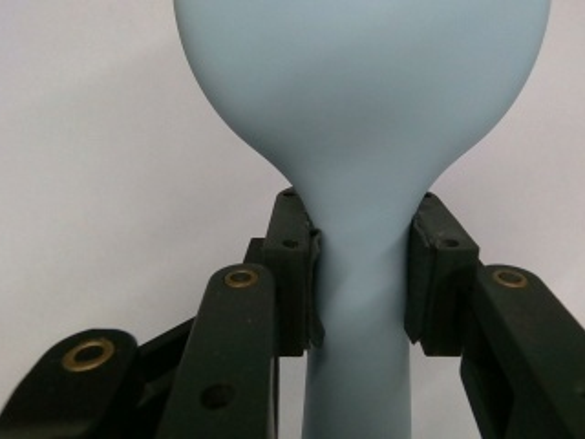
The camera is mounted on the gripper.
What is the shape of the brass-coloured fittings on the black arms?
Circular rings
Report the depth value at the point at (119, 22).
Approx. 23.7 cm.
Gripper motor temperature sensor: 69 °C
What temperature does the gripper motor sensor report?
69 °C
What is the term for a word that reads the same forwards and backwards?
A palindrome
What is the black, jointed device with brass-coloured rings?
A robotic gripper
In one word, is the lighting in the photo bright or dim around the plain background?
Bright
Distance of the spot seen at (357, 117) from the lens?
Approx. 7.0 cm.
